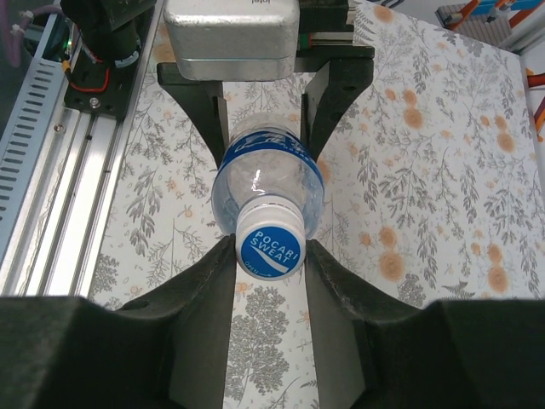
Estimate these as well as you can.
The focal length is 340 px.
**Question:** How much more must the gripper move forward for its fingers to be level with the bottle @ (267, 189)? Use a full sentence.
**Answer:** Along the tool axis, the bottle @ (267, 189) sits beyond the tool tip by 0.026 meters.

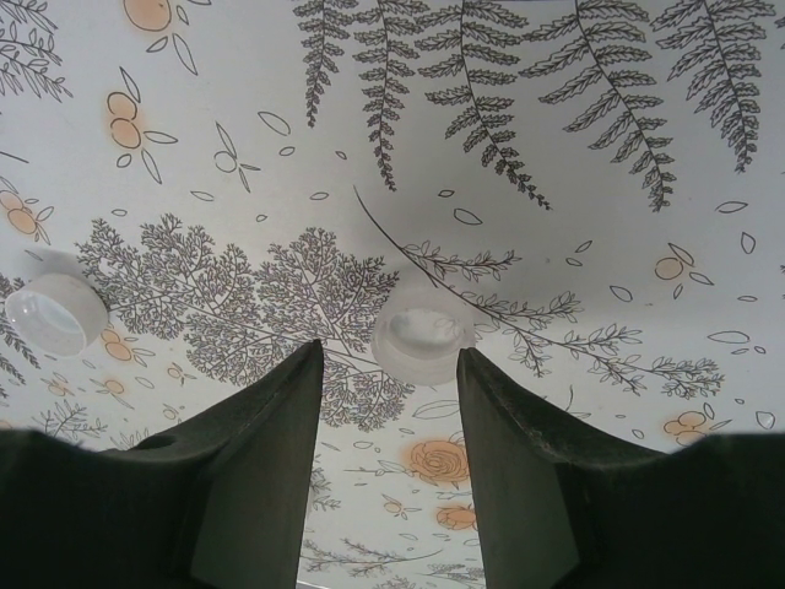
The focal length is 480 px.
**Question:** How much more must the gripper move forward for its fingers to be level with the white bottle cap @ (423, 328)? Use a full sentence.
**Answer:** Along the tool axis, the white bottle cap @ (423, 328) sits beyond the tool tip by 0.014 meters.

